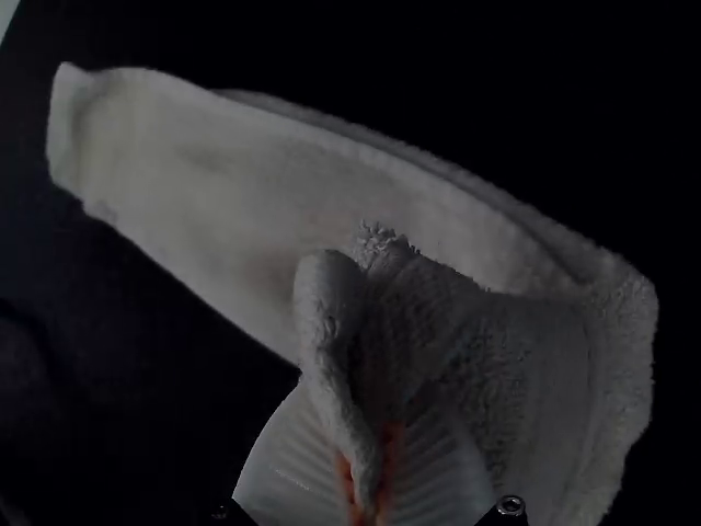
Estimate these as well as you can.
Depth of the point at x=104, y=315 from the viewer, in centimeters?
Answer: 31.4
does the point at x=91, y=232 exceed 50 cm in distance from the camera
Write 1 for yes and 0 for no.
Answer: 0
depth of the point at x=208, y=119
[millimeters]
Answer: 261
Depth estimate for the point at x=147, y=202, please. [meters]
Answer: 0.292
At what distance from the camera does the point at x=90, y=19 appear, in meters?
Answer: 0.362
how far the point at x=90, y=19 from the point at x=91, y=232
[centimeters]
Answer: 17.0
